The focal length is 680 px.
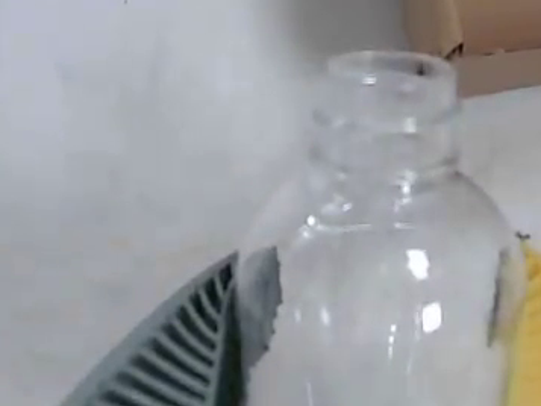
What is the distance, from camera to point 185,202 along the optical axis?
0.18 metres

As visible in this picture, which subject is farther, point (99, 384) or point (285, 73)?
point (285, 73)

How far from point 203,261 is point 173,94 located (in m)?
0.04

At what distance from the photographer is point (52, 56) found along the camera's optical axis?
0.19 meters

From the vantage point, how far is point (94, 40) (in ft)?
0.63

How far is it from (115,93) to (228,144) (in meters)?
0.03

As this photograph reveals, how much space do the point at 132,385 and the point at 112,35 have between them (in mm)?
121

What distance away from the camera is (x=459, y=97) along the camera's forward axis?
174 millimetres

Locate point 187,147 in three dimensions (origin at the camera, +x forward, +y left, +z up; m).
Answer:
(0.185, 0.022, 0.015)

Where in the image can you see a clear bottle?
(390, 170)

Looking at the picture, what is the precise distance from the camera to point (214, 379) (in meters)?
0.10

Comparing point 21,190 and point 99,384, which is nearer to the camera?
point 99,384

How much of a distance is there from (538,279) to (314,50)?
9.6cm

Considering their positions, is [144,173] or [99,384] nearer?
[99,384]

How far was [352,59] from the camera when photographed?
0.593ft

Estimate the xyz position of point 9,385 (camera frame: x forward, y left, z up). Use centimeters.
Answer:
(18.5, 6.5, -4.5)

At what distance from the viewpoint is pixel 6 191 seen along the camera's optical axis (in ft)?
0.62

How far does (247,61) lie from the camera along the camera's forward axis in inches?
7.29
